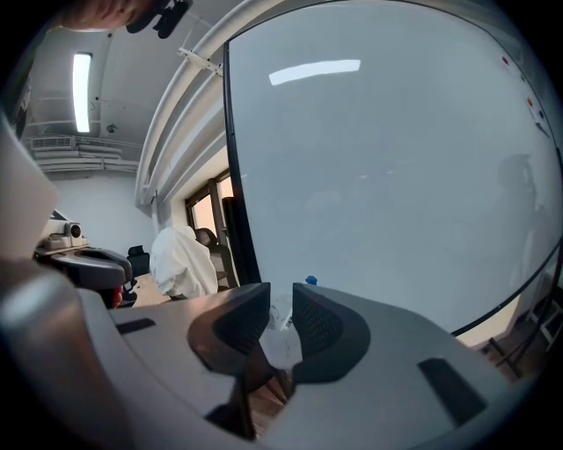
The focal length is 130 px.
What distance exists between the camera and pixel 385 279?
0.449ft

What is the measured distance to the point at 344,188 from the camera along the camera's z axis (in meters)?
0.152

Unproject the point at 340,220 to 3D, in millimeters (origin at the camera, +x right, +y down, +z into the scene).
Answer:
(73, 1, 156)

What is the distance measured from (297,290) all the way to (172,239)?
87.8 centimetres

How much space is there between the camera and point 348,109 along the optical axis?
13.8cm

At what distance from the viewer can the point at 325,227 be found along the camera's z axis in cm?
16.3

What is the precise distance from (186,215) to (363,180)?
2618 mm

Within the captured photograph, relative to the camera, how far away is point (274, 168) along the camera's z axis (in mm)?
183

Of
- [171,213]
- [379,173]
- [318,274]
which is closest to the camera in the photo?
[379,173]

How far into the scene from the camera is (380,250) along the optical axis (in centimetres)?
13.9

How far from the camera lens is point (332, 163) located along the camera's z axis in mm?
154

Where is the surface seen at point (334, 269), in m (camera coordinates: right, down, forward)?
(0.070, 0.066, 0.161)

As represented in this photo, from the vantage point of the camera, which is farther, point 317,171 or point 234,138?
point 234,138

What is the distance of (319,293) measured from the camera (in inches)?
3.11

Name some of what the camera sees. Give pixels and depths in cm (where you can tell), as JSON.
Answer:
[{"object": "whiteboard", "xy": [397, 175], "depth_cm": 12.6}, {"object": "marker", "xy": [310, 282]}]

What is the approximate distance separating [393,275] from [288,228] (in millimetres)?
155

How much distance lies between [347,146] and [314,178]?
0.199ft

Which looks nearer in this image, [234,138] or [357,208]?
[357,208]
